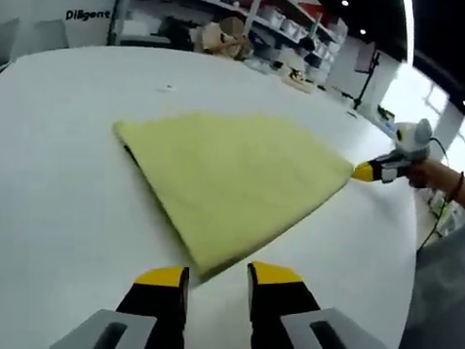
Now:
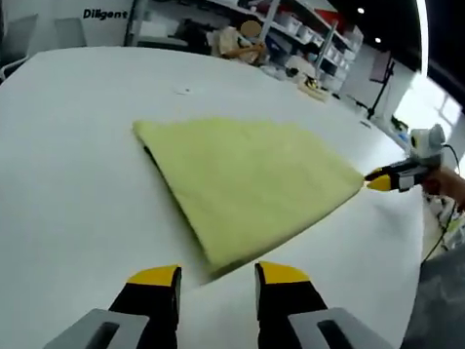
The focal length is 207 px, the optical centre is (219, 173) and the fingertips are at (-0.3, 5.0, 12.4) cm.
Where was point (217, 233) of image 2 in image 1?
[203, 233]
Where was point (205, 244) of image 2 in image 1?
[189, 244]
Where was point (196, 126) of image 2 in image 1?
[178, 123]
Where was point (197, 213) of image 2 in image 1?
[181, 212]
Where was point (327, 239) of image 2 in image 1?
[318, 232]
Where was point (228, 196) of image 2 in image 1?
[213, 193]
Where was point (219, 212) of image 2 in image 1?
[204, 210]
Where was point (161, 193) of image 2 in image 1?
[143, 194]
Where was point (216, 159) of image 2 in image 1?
[199, 156]
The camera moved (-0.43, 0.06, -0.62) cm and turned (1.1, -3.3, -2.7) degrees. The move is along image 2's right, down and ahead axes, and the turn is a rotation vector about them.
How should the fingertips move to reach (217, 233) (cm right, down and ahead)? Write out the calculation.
Same point in image 1: (203, 233)
Lens distortion: small
Without the rotation = (203, 233) rotated by (-1.1, 3.3, 2.7) degrees = (212, 237)
Parallax in x = 212 - 217 = -5 px, too small to triangulate
Estimated depth ~ 17.1 cm
Right of the camera ~ -0.1 cm
Down from the camera ~ 5.1 cm
Offset = (right, down, depth) - fingertips = (-0.1, 5.1, 17.1) - (-0.3, 5.0, 12.4) = (0.2, 0.1, 4.7) cm
Between the fingers? no
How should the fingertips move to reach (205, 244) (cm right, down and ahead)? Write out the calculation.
Same point in image 1: (189, 244)
Lens distortion: small
Without the rotation = (189, 244) rotated by (-1.1, 3.3, 2.7) degrees = (198, 247)
Parallax in x = 198 - 205 = -7 px, too small to triangulate
Estimated depth ~ 15.9 cm
Right of the camera ~ -1.1 cm
Down from the camera ~ 5.7 cm
Offset = (right, down, depth) - fingertips = (-1.1, 5.7, 15.9) - (-0.3, 5.0, 12.4) = (-0.8, 0.7, 3.5) cm
Between the fingers? no
